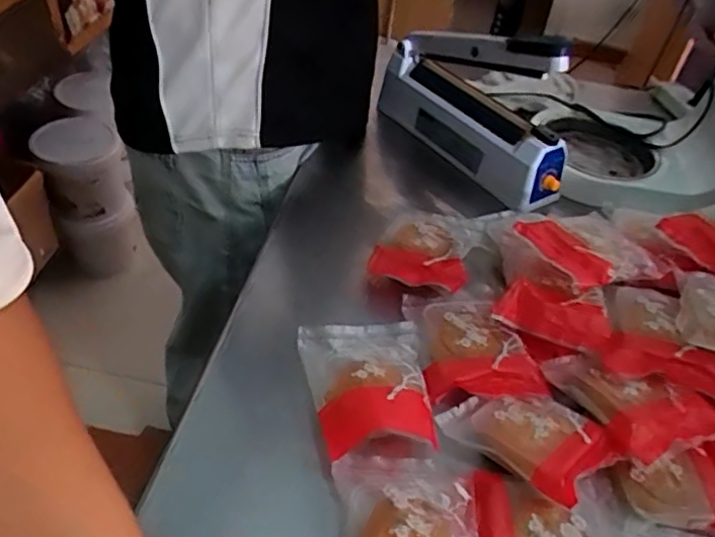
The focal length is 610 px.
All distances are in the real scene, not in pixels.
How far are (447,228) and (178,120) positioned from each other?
0.315 metres

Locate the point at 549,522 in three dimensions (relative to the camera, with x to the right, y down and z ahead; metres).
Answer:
(0.138, 0.183, 0.438)

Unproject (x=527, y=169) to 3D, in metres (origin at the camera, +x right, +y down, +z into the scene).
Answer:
(0.193, -0.112, 0.692)

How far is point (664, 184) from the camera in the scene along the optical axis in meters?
0.755

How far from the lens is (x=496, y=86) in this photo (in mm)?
877

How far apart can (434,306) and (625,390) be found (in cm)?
17.7

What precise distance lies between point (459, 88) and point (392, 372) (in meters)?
0.414

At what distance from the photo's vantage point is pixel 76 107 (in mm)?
1444

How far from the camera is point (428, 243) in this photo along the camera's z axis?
2.084ft

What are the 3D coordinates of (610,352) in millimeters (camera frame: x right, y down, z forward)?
(225, 74, 541)

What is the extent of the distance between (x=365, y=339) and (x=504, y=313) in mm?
128

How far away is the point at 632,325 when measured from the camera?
0.557m

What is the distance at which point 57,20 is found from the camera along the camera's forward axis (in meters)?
1.169

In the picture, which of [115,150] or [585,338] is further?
[115,150]

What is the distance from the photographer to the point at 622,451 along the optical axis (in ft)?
1.524

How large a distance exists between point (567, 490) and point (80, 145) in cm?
138.1

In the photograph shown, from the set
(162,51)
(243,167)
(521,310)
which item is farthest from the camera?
(243,167)

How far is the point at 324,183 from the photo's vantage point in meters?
0.803

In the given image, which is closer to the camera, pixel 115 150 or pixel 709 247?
pixel 709 247

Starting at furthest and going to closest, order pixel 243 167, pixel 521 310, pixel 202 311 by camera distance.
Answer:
pixel 202 311
pixel 243 167
pixel 521 310

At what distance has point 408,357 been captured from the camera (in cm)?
53.3

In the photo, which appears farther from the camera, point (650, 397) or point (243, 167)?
point (243, 167)

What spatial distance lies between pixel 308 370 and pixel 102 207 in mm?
1124
